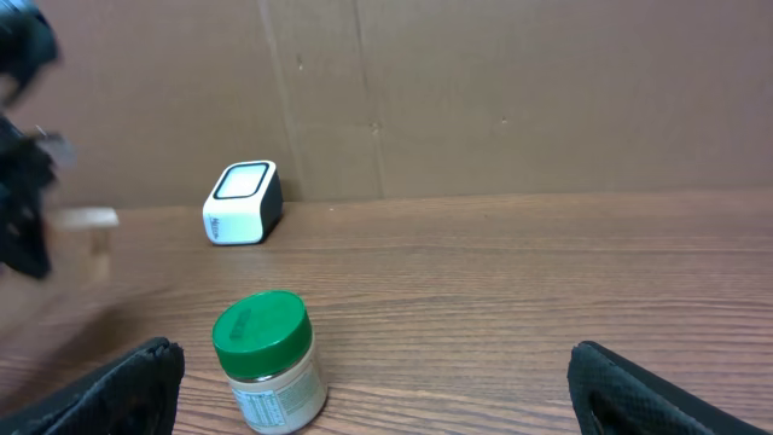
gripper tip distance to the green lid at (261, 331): 19.2 centimetres
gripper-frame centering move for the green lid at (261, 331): 8.3 centimetres to the left / 10.9 centimetres down
